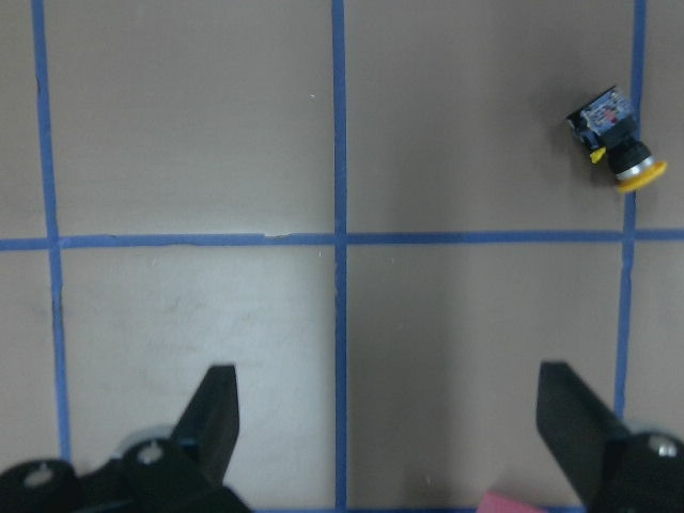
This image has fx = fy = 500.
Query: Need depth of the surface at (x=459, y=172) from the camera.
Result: 41.0 cm
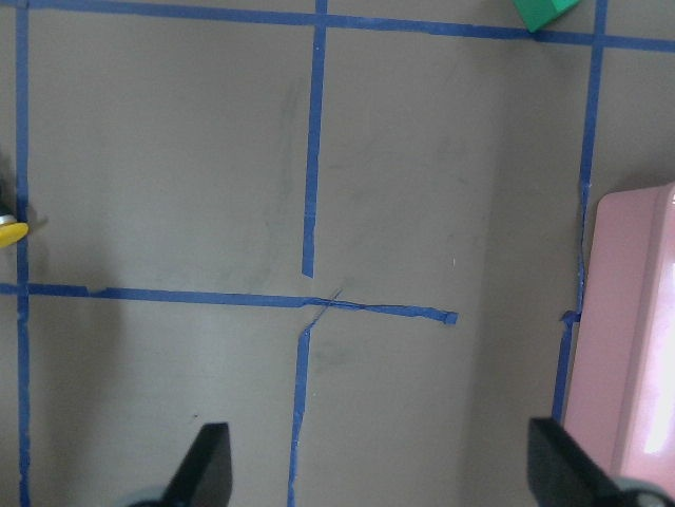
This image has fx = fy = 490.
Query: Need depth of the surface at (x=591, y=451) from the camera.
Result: 40.2 cm
